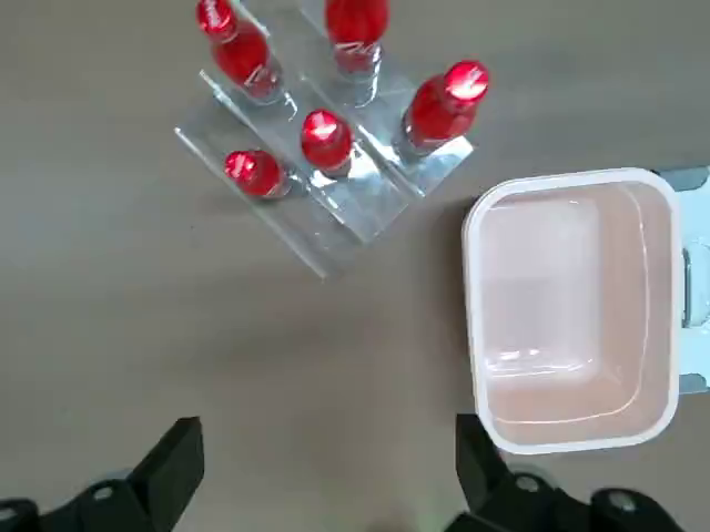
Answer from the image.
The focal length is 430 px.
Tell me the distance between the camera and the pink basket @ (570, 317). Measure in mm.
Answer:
636 mm
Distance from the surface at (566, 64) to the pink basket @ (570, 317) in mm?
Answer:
356 mm
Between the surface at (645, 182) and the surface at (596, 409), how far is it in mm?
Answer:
307 mm
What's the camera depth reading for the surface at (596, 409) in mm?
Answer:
576 mm
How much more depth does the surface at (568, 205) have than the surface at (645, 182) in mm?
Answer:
143 mm
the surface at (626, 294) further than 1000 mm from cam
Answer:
no
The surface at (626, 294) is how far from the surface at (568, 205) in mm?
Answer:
143 mm
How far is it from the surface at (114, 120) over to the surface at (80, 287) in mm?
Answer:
252 mm
